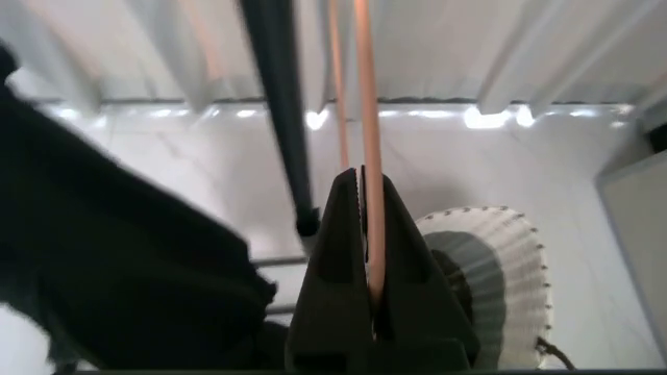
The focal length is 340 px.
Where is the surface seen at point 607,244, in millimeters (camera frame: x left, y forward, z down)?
(-924, 1109, 187)

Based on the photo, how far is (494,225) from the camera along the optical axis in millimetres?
731

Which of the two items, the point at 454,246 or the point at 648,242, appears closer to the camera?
the point at 454,246

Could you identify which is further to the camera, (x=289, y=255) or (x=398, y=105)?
(x=398, y=105)

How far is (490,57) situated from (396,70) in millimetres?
292

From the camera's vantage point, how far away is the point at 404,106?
1.26m

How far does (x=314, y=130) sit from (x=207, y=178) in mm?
409

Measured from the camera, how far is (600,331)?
101.0 cm

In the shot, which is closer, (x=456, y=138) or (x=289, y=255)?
(x=289, y=255)

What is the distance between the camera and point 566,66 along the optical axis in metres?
1.05

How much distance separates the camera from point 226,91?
1198mm

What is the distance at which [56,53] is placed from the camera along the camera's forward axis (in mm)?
1001

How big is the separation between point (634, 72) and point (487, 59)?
558 millimetres

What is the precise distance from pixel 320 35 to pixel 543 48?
2.176ft

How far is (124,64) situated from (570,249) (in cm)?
159.2

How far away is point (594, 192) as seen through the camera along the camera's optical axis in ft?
3.86

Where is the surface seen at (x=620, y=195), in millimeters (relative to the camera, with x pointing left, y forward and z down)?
(-972, 1112, 23)

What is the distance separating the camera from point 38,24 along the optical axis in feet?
3.05

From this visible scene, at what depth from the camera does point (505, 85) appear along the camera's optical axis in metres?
1.12

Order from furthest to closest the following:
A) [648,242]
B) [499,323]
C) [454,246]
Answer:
[648,242] → [454,246] → [499,323]

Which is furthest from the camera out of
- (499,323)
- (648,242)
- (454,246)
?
(648,242)

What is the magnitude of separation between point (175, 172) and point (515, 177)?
1.19 metres

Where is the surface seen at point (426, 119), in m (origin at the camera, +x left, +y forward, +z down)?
(-0.359, 1.257, -0.259)
